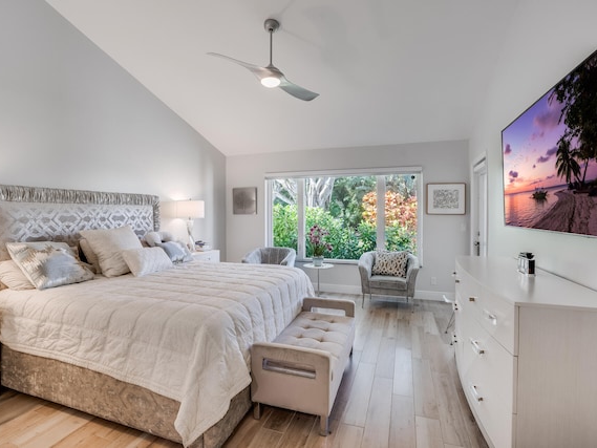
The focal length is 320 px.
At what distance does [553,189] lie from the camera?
1935 millimetres

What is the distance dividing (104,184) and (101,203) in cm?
26

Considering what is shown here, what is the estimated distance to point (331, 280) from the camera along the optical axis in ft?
17.8

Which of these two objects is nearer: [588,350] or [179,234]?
[588,350]

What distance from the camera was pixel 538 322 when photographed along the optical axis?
4.56 feet

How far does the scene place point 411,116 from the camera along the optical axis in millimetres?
4348

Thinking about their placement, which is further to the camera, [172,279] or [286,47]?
[286,47]

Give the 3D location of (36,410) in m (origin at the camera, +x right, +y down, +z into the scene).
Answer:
(-1.80, 1.28, 2.17)

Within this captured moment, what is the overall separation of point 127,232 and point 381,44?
3.22 metres

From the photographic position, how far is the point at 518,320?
4.63 feet

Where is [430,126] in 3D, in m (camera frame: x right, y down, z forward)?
(1.80, -1.33, 4.50)

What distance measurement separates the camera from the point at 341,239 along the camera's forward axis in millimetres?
5521

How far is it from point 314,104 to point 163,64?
1.90 metres

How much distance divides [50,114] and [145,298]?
2263 millimetres

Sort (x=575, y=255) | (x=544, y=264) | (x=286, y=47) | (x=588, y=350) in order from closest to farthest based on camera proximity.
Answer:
(x=588, y=350)
(x=575, y=255)
(x=544, y=264)
(x=286, y=47)

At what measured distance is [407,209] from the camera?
5.14m

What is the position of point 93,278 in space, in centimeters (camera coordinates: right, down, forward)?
(-182, 48, 282)

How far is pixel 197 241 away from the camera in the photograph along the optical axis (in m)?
5.13

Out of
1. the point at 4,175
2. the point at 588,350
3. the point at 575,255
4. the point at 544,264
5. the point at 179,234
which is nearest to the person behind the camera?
the point at 588,350

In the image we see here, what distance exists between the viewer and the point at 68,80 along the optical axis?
3.23m

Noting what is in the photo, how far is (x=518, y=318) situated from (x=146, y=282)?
98.9 inches

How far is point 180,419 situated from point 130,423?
0.51 meters

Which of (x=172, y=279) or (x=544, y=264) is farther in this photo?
(x=172, y=279)
